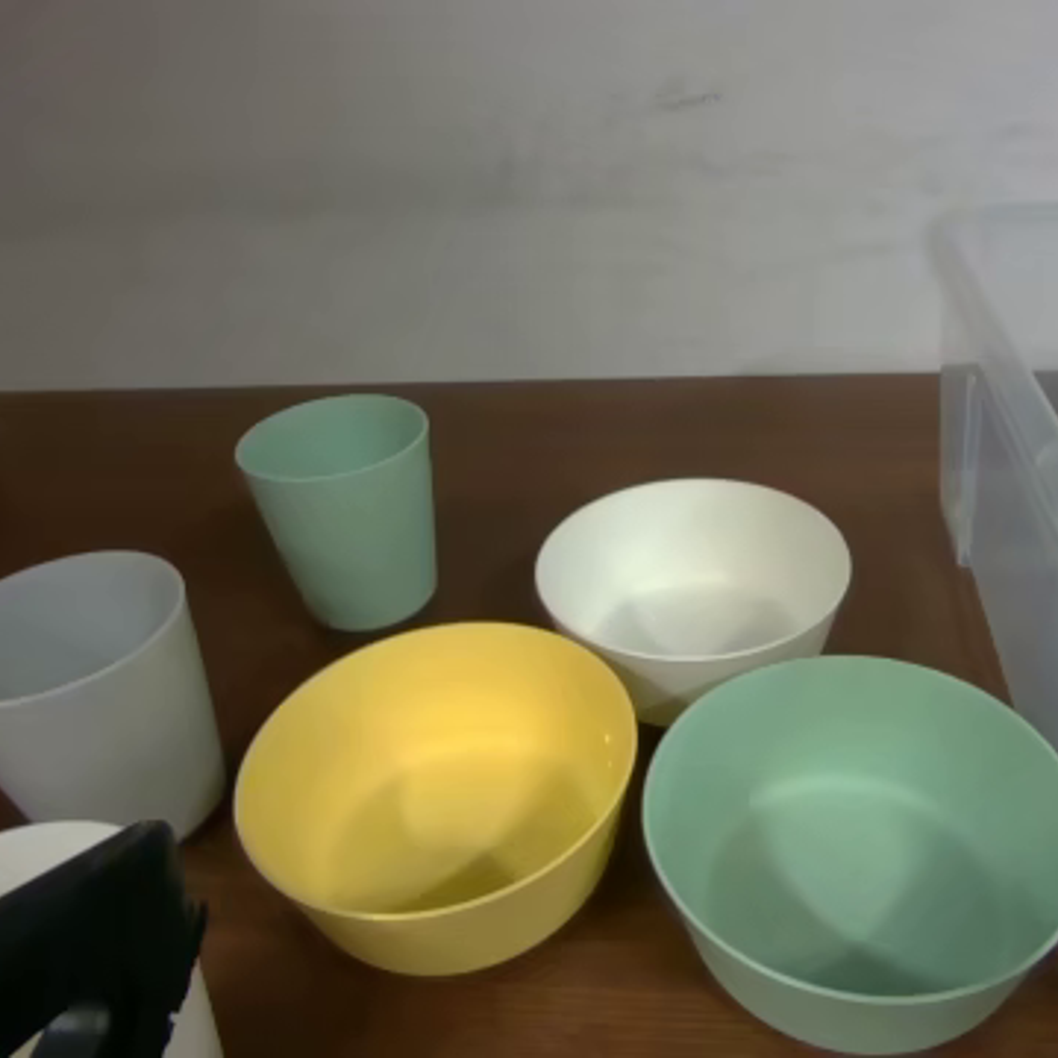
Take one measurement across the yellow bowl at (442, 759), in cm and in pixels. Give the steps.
True size ≈ 10.6 cm
Edge pixels: (322, 925), (575, 647)
Size in pixels = sqrt((575 - 322)^2 + (925 - 647)^2) = 376 px
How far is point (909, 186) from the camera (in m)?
0.557
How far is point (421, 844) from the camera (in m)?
0.300
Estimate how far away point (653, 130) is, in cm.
55.2
